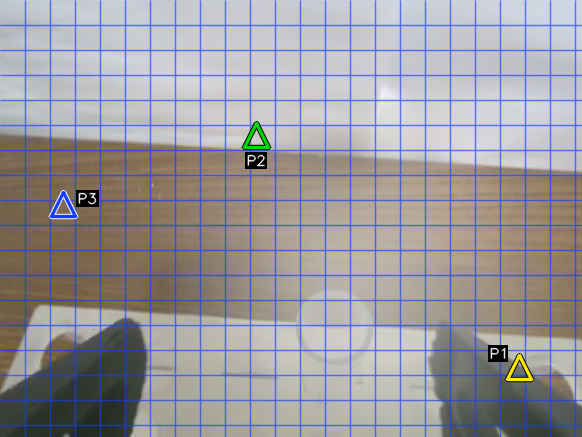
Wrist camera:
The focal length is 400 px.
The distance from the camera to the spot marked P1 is 71 millimeters.
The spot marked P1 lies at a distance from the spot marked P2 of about 237 millimeters.
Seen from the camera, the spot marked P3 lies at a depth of 276 millimeters.
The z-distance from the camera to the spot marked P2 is 281 millimeters.
